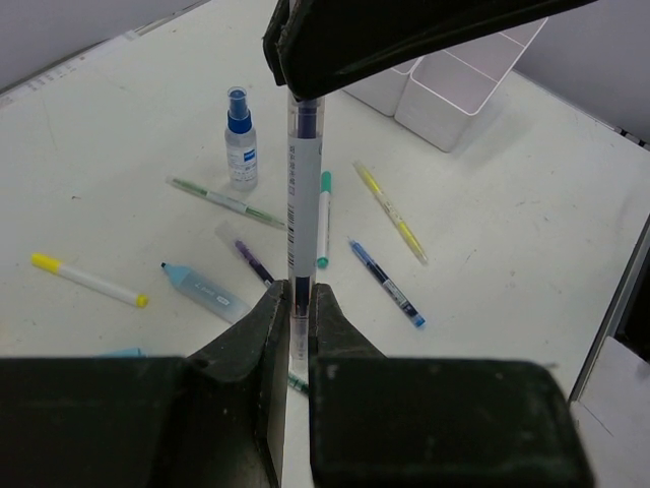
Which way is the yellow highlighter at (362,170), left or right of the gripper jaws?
right

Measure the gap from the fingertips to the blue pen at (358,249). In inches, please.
approx. 11.6 inches

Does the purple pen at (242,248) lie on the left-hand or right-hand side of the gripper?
left

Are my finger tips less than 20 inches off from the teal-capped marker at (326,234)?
yes

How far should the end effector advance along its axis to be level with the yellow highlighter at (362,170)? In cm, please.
approx. 30.6 centimeters

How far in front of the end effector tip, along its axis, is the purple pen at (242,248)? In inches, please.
approx. 7.3 inches

